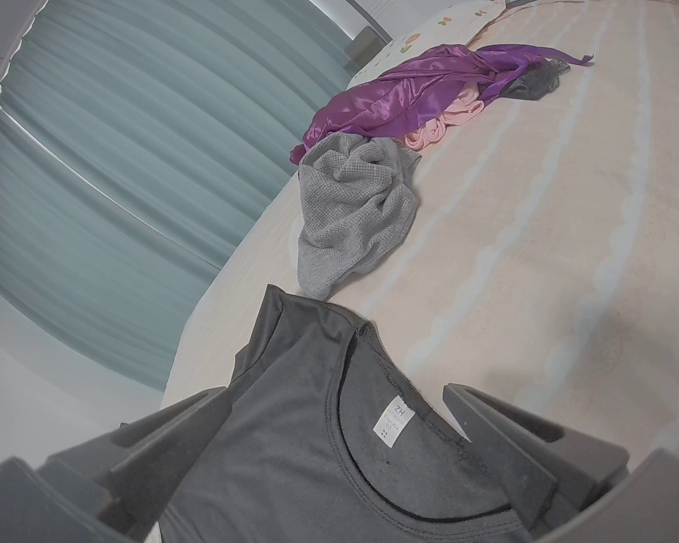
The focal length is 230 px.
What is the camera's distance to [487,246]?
0.538 feet

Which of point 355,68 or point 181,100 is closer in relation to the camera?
point 181,100

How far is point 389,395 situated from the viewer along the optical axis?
0.505 feet

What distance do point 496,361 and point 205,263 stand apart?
165.8cm

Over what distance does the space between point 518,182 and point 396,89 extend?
0.779ft

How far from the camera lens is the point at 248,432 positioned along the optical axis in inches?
9.28

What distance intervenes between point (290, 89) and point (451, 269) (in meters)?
1.48

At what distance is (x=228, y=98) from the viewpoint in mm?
1047

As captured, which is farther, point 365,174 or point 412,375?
point 365,174

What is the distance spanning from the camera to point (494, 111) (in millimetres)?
233

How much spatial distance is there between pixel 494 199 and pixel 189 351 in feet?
3.25

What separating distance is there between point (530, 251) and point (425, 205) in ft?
0.43

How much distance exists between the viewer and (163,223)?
48.80 inches

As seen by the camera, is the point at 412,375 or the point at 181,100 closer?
the point at 412,375

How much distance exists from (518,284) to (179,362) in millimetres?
1154

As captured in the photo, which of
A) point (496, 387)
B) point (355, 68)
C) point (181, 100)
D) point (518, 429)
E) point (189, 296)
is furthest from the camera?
point (189, 296)

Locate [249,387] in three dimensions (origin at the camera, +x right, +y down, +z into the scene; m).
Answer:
(-0.118, 0.154, 0.276)

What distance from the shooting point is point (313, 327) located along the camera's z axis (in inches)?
9.98

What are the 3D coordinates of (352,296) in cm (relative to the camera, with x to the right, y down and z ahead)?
(1.4, 2.7, 25.2)

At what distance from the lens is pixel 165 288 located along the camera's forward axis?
1.43m

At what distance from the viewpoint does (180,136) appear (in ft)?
3.45

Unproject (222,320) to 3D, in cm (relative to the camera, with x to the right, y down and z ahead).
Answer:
(-33.4, 13.9, 61.4)

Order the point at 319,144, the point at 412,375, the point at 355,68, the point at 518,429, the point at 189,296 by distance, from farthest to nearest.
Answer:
the point at 189,296 > the point at 355,68 > the point at 319,144 > the point at 412,375 > the point at 518,429
